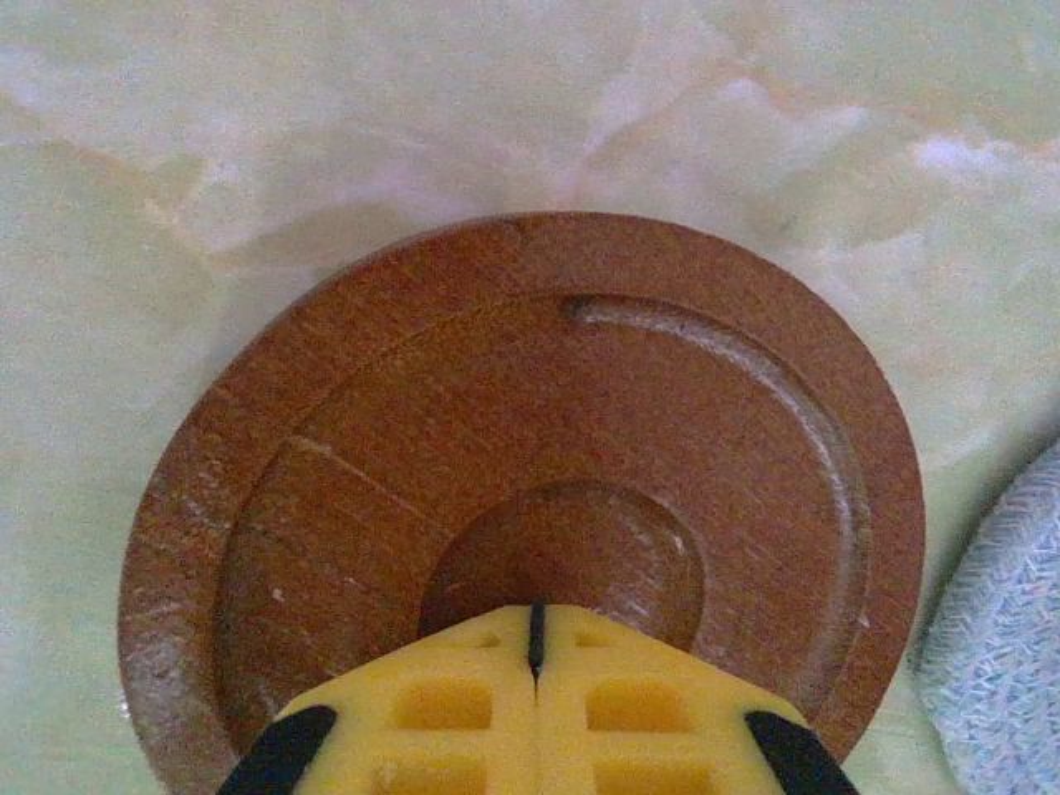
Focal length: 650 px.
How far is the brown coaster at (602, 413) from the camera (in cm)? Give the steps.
Actual size ≈ 10.6 cm
Edge pixels: (137, 515), (916, 472)
Size in the image = √((916 - 137)² + (515 - 472)²) = 780 px
Depth = focal length × actual size / size in the image = 650 × 10.6 / 780 = 8.8 cm
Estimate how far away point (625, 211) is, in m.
0.085
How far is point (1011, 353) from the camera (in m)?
0.103
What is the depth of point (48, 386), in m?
0.076
